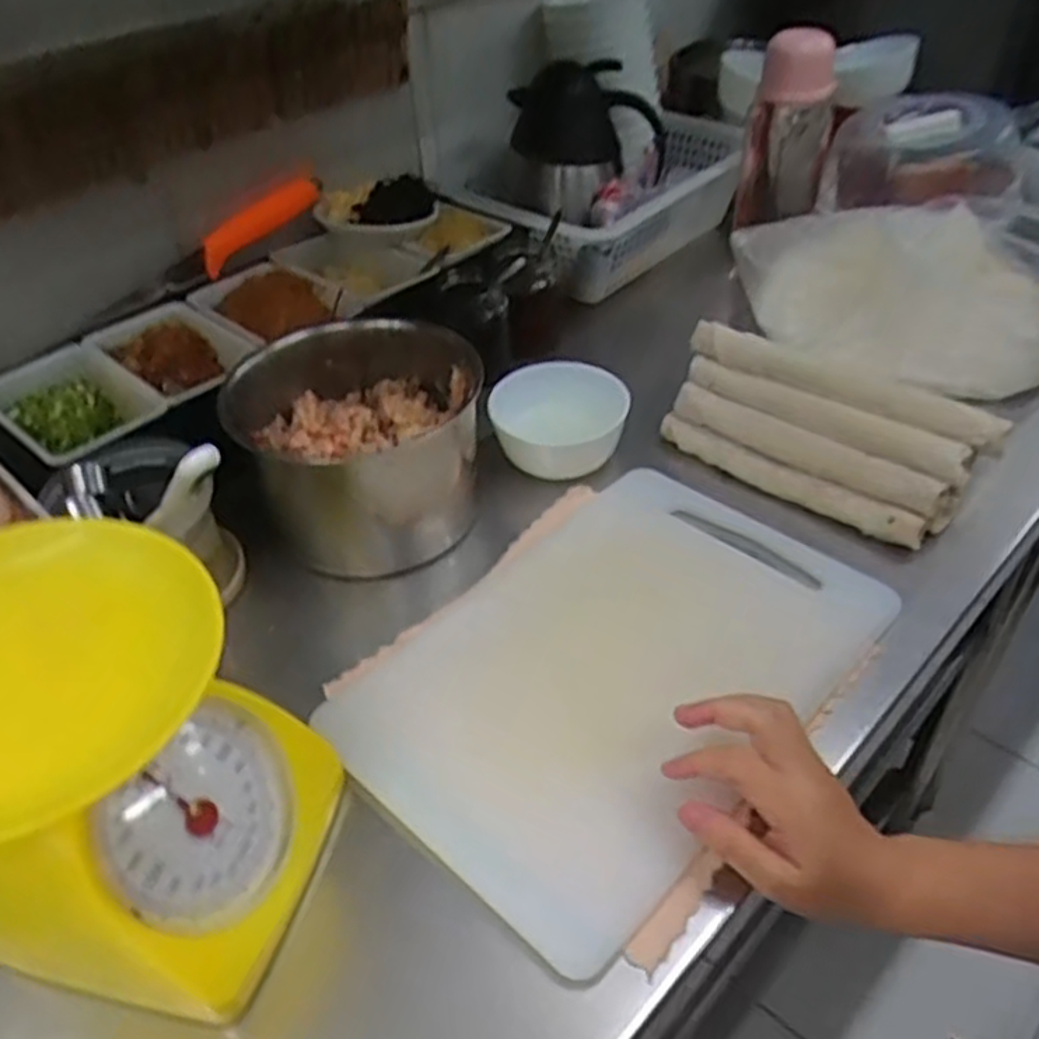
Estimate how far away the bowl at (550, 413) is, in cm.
68.8
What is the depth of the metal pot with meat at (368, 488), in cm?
63.1
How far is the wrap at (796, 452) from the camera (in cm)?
64.0
